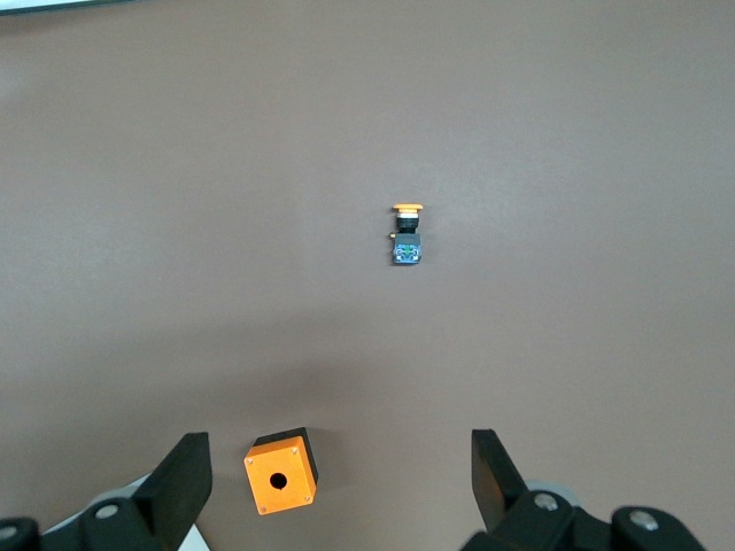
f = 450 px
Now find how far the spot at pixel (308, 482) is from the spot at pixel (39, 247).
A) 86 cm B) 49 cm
B)
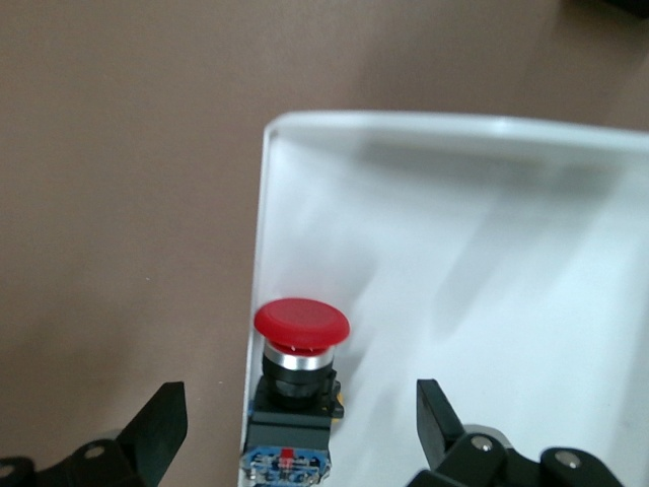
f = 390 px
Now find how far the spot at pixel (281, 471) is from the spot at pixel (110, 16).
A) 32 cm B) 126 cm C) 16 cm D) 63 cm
A)
